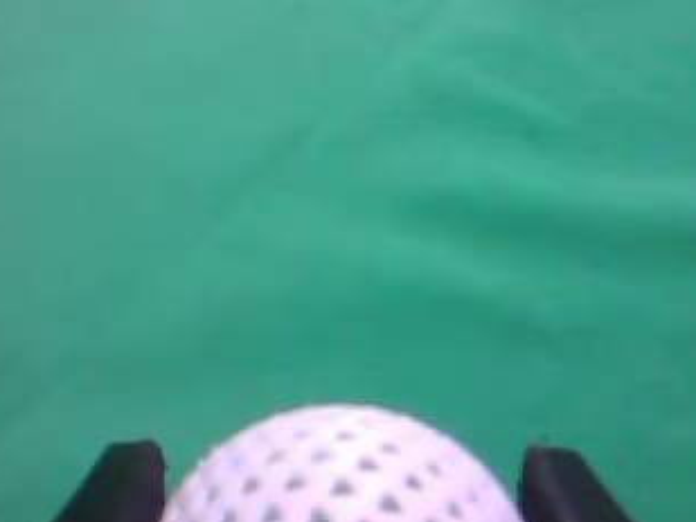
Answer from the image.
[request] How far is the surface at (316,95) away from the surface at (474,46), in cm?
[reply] 4.4
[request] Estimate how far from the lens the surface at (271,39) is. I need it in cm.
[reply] 28.7
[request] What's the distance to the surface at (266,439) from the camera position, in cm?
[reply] 10.0
